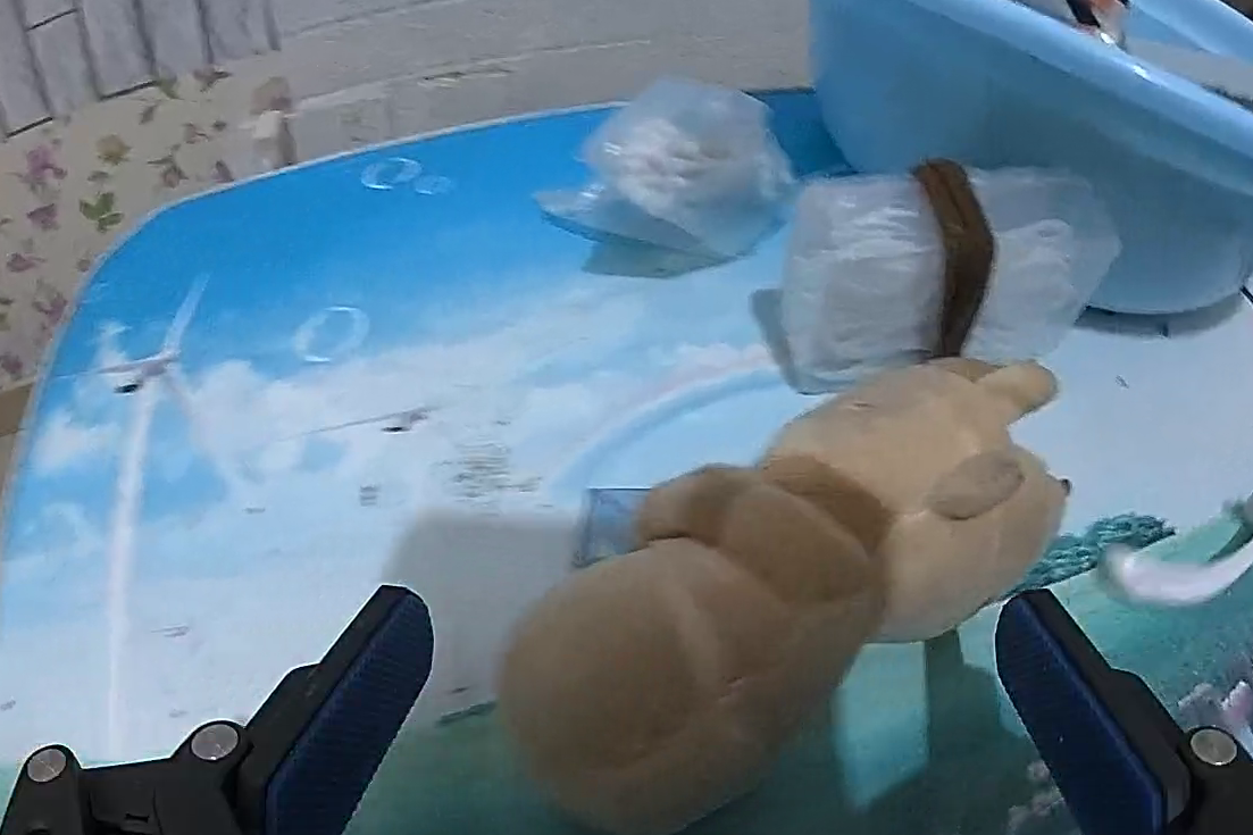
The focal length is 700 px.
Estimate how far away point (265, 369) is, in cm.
16.9
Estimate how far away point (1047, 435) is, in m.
0.175
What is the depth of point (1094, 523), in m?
0.157
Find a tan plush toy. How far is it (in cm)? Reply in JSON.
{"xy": [652, 687], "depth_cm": 8.9}
